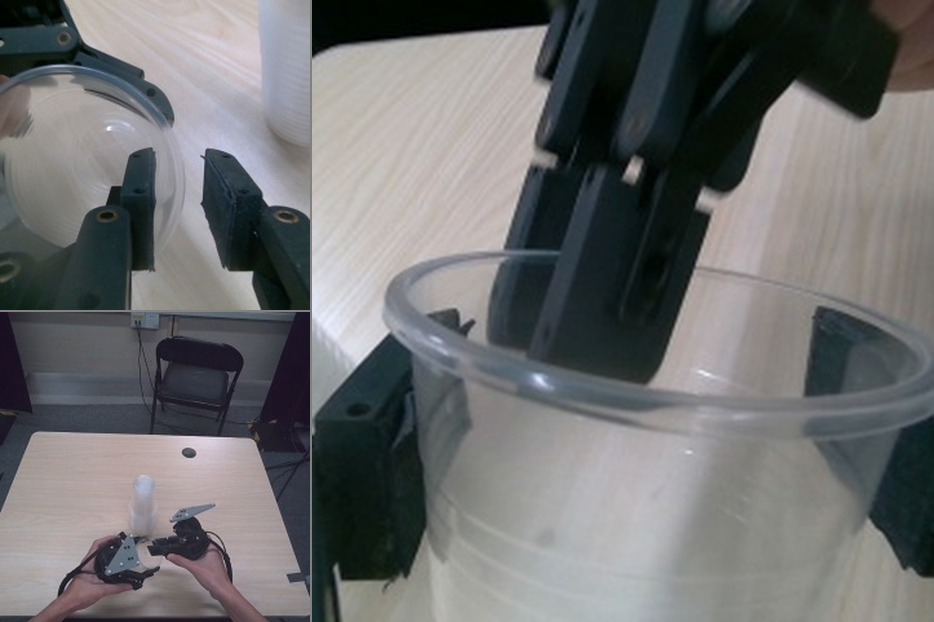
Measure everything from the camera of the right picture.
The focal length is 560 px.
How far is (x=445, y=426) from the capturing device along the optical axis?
6.6 cm

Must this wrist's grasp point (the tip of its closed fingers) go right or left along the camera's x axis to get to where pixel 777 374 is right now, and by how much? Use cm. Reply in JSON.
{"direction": "right", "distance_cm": 3.0}

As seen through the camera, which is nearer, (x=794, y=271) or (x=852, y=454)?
(x=852, y=454)

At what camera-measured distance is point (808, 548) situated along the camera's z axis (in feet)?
0.217

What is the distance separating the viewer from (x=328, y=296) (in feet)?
0.933

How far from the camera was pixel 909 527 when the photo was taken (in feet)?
0.261

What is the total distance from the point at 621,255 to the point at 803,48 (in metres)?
0.041

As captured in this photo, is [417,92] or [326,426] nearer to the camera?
[326,426]

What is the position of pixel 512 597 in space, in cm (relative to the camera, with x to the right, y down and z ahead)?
(-1.3, 3.5, 6.7)

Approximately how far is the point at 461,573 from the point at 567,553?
0.060 ft

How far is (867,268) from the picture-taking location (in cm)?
23.4

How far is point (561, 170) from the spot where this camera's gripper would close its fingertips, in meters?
0.040

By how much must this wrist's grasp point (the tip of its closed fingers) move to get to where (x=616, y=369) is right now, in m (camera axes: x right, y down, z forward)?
(-0.002, 0.003, -0.013)

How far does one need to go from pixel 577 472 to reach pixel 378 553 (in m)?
0.034

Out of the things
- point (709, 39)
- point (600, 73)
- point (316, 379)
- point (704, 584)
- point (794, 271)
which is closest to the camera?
point (704, 584)

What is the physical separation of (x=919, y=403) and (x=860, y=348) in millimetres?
30

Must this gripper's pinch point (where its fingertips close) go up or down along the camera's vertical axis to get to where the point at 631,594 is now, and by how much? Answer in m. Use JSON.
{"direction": "down", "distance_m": 0.024}

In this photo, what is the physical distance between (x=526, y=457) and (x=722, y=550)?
2.4 cm

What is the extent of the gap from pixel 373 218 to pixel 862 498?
0.323m

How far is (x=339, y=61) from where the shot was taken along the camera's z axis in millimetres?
528

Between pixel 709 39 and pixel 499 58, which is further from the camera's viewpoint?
pixel 499 58

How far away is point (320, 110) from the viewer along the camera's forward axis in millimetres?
453

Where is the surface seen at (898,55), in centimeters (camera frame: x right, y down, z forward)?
(6.1, -5.7, 13.0)

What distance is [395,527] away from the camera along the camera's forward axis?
0.072m

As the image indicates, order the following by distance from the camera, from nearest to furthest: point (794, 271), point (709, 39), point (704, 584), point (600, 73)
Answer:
1. point (704, 584)
2. point (709, 39)
3. point (600, 73)
4. point (794, 271)

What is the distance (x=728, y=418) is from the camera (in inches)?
2.17

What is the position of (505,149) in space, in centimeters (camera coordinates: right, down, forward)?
(-7.5, -10.2, 35.1)
